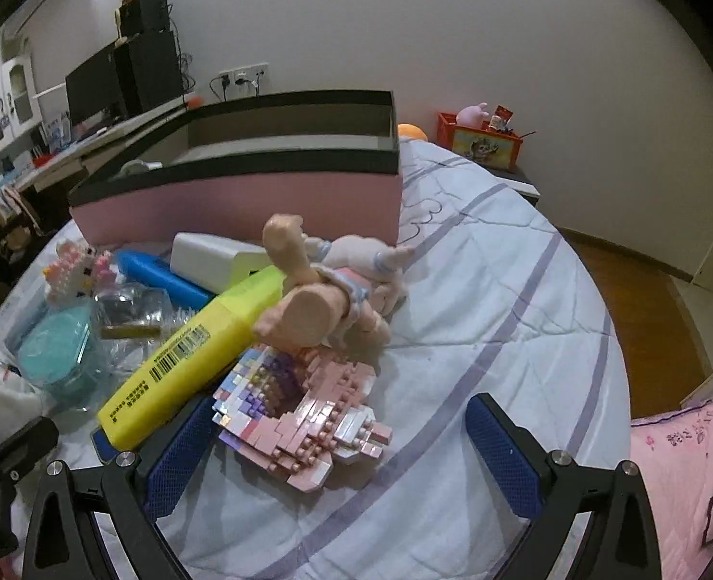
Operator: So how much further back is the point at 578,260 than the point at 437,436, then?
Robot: 3.1 inches
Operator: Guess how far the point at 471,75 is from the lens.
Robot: 36.6 inches
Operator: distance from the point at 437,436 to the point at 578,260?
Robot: 6.9 inches
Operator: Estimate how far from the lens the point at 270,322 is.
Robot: 3.4 inches
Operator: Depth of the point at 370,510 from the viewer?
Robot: 3.1 inches
